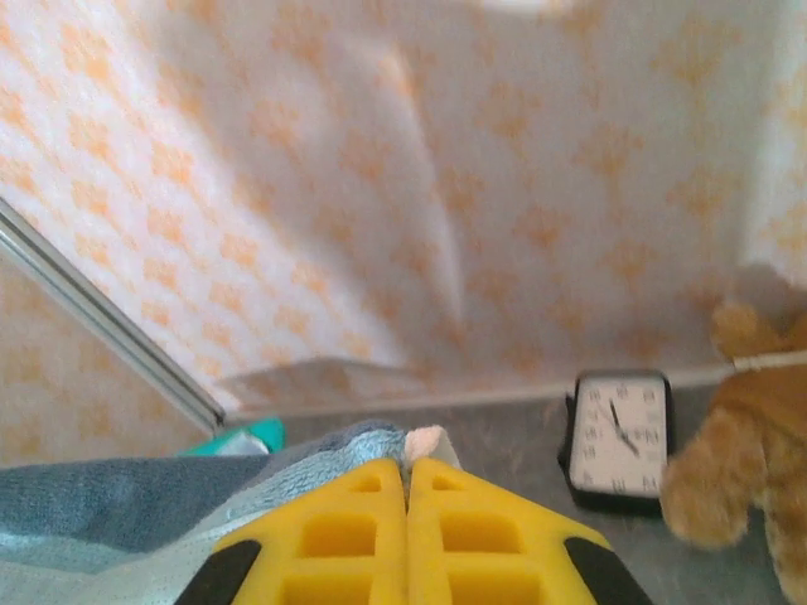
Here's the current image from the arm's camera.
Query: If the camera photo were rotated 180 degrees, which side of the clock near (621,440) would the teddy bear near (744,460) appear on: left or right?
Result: Left.
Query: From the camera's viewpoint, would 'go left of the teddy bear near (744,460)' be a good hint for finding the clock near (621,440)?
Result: Yes.
